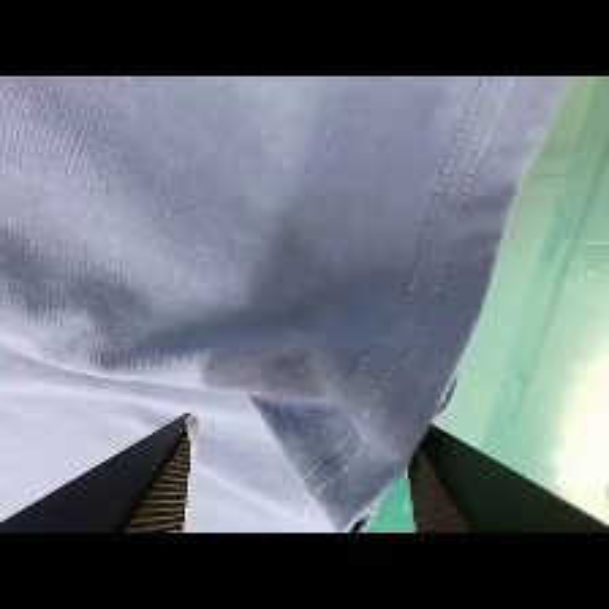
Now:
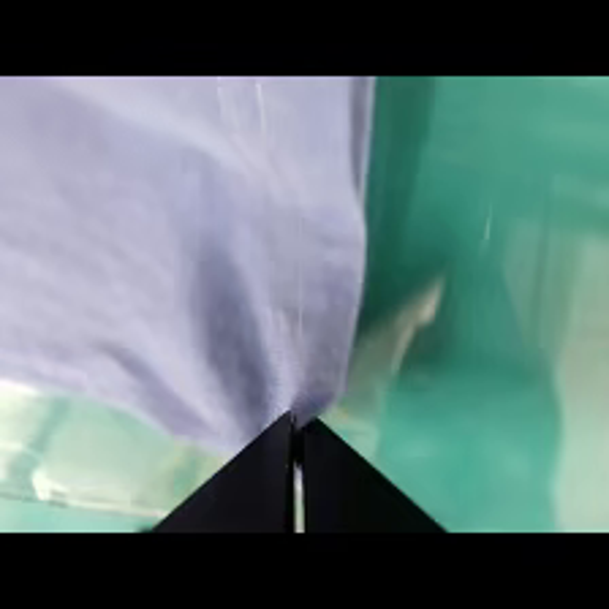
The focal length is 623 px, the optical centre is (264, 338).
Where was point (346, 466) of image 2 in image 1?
on the gripper
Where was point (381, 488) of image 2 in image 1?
on the gripper
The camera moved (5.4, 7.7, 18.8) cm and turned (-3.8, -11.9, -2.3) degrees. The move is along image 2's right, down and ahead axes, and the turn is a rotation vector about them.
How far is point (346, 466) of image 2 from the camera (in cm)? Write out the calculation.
Same point in image 1: it moves with the camera, so can't triangulate
Estimated depth ≈ 12.9 cm
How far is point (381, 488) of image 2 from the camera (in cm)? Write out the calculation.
Same point in image 1: it moves with the camera, so can't triangulate
Estimated depth ≈ 11.9 cm
